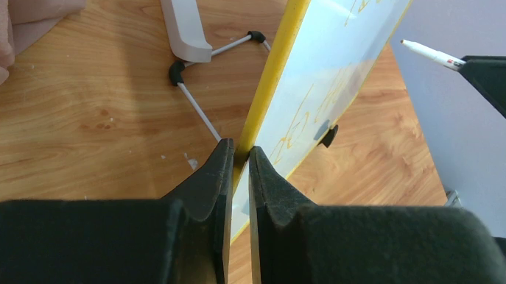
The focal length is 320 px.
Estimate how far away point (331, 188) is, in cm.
40.9
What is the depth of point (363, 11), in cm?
18.1
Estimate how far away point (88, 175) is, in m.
0.22
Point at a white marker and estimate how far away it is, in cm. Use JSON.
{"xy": [446, 59], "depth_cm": 26.1}
